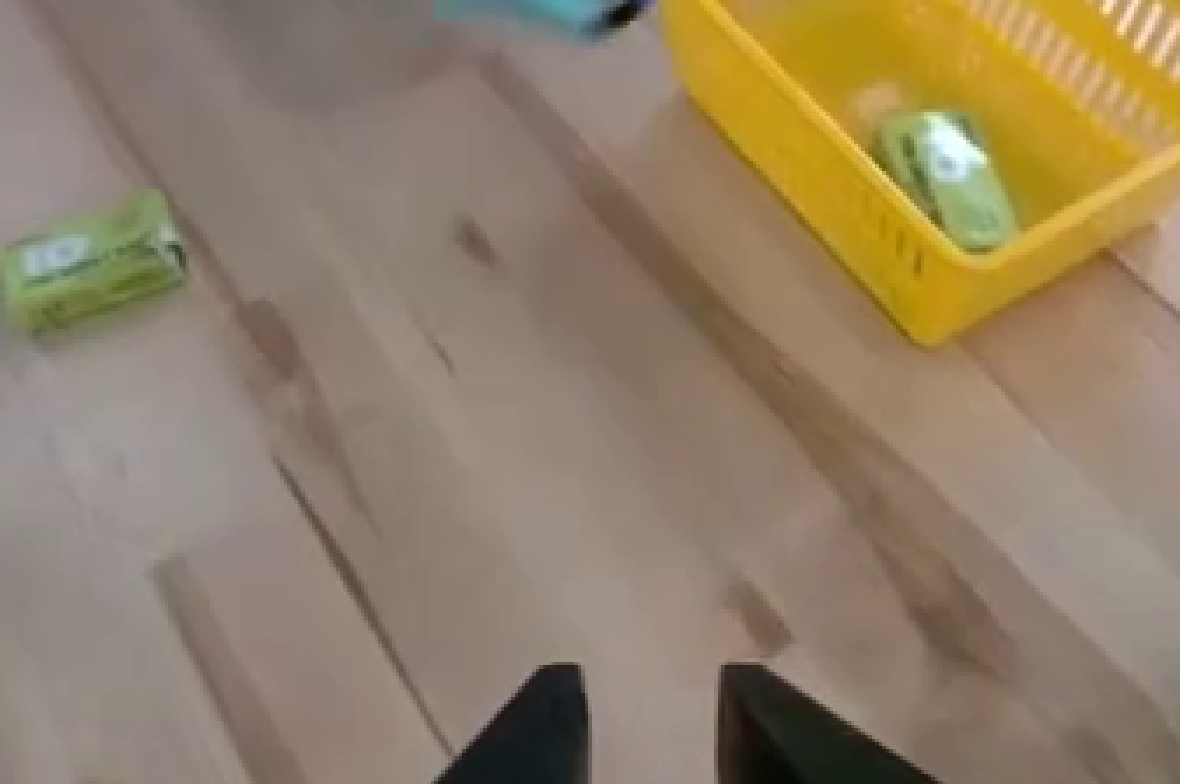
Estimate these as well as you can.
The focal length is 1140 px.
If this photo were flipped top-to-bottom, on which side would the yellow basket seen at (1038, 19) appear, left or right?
right
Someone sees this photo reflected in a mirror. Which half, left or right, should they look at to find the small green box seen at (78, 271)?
right
